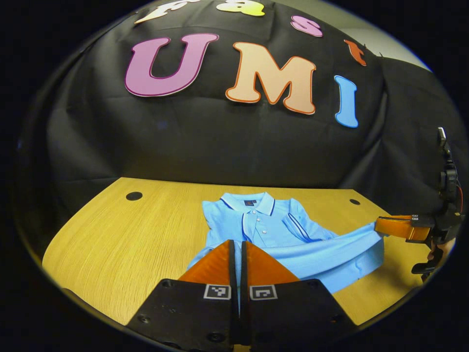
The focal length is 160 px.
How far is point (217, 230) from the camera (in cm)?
30.8
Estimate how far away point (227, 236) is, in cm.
29.5
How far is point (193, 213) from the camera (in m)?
0.371
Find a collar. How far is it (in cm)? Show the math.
Pixel: (232, 199)
Endpoints: (220, 198), (273, 204)
Apparent size = sqrt((273 - 220)^2 + (204 - 198)^2) = 53 px
Actual size: about 15.5 cm
Depth = focal length * actual size / apparent size = 160 * 15.5 / 53 = 46.8 cm
